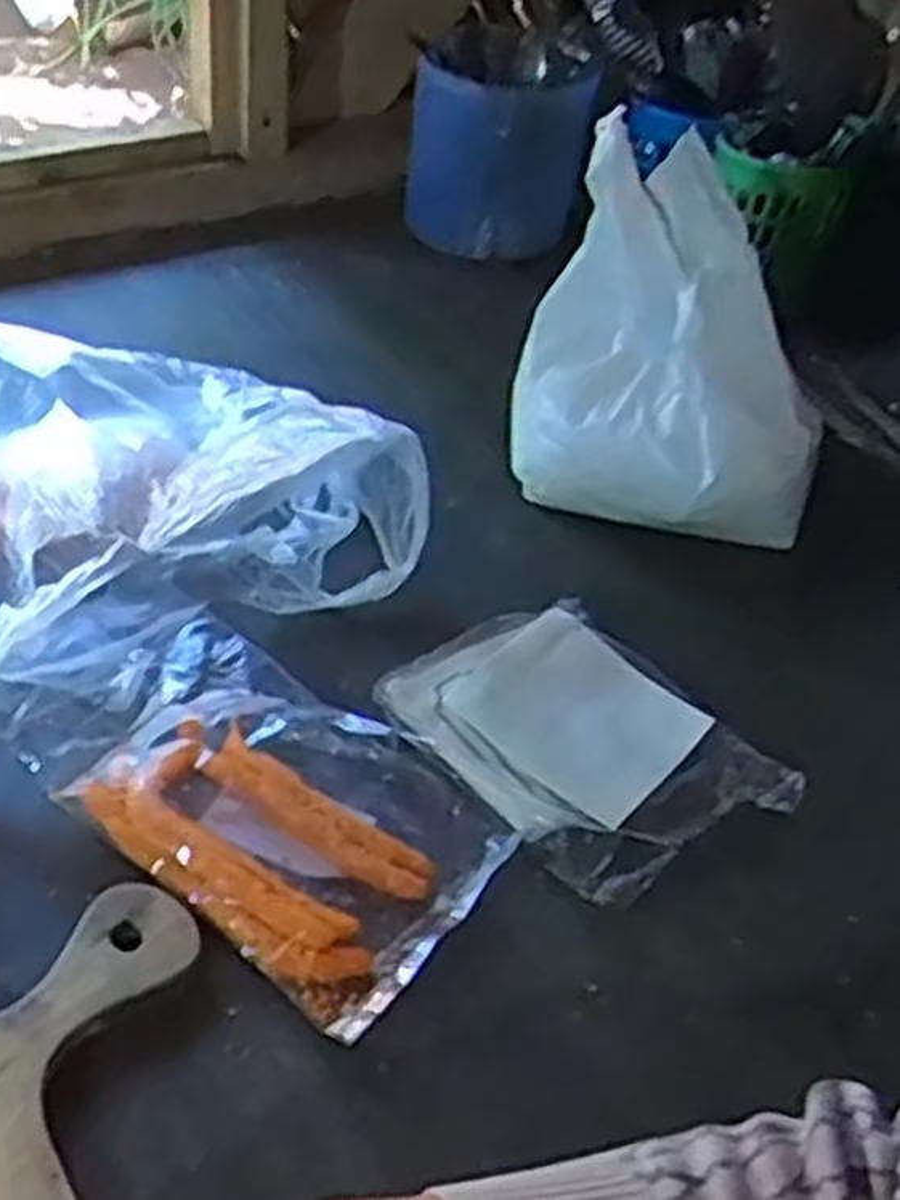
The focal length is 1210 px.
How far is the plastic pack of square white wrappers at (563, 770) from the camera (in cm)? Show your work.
Endpoints: (375, 685), (803, 794)
Actual span ≈ 21.5 cm
Apparent span = sqrt((803 - 375)^2 + (794 - 685)^2) = 442 px
Distance from the camera = focal length * actual span / apparent span = 1210 * 21.5 / 442 = 58.9 cm
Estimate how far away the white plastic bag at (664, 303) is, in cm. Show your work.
Endpoints: (691, 128), (691, 536)
Actual span ≈ 23.5 cm
Apparent span = 536 - 128 = 408 px
Distance from the camera = focal length * actual span / apparent span = 1210 * 23.5 / 408 = 69.7 cm
